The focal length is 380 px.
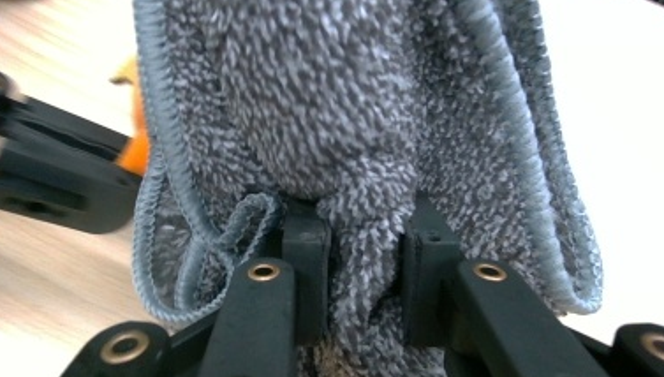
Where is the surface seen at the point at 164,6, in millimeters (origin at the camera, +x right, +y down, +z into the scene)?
(-31, -34, 69)

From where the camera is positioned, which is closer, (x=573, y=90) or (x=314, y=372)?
(x=314, y=372)

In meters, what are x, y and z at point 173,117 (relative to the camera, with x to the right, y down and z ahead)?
(-0.031, -0.014, 0.074)

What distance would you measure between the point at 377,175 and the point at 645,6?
1.370 ft

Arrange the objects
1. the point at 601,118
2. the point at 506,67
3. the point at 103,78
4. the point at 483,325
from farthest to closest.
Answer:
the point at 601,118 → the point at 103,78 → the point at 506,67 → the point at 483,325

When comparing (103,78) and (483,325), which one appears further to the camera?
(103,78)

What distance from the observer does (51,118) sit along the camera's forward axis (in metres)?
0.11

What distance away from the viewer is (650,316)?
184 millimetres

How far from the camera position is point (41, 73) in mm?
181

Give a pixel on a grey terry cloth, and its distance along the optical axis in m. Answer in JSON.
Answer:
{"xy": [344, 88], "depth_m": 0.069}

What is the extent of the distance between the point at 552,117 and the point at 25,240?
7.05 inches

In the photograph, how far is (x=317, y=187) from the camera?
2.97 inches

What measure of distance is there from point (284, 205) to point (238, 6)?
4.0 cm

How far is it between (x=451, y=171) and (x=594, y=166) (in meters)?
0.19

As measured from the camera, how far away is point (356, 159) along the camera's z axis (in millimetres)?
73

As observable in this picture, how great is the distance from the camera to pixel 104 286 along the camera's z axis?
0.14m

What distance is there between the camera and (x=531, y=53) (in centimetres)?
8.4

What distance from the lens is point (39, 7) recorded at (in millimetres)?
201
